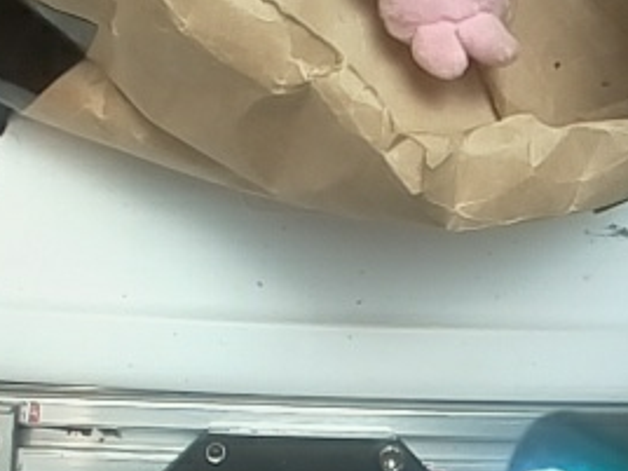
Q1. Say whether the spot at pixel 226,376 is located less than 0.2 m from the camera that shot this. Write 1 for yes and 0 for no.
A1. 0

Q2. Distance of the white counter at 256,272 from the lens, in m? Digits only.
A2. 0.280

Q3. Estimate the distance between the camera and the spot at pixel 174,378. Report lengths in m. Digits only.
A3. 0.276

